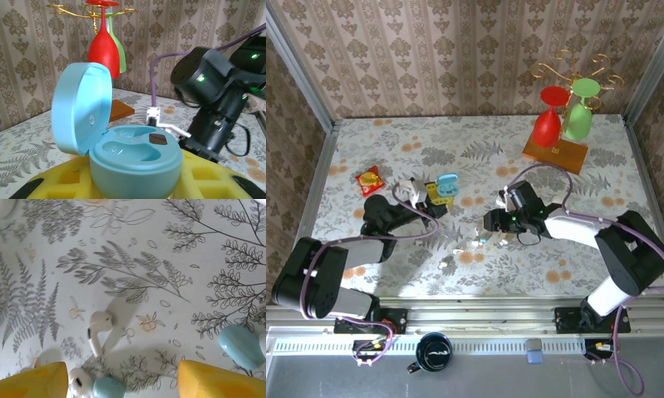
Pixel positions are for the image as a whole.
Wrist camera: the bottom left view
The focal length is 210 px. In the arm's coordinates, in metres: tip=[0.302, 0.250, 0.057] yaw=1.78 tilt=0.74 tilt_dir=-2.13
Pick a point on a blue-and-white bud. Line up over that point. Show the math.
Blue-and-white bud: pixel (252, 346)
Where the gripper would land: (160, 352)
Gap right in the picture ≈ 0.048 m
Gap up in the picture ≈ 0.008 m
Picture right, in the arm's axes = (cos(yaw), sin(yaw)) = (cos(1.78), sin(1.78)) = (-0.208, 0.978)
Picture up, in the arm's axes = (-sin(yaw), cos(yaw)) = (-0.978, -0.208)
Move = gap right * picture right + gap up * picture up = 0.048 * (-0.208, 0.978) + 0.008 * (-0.978, -0.208) = (-0.018, 0.045) m
Target = tip + move = (0.302, 0.250) + (-0.018, 0.045) = (0.284, 0.295) m
Length of the move = sqrt((-0.018)^2 + 0.045^2) = 0.048 m
Lined up already (within 0.02 m)? 0.048 >= 0.02, so no
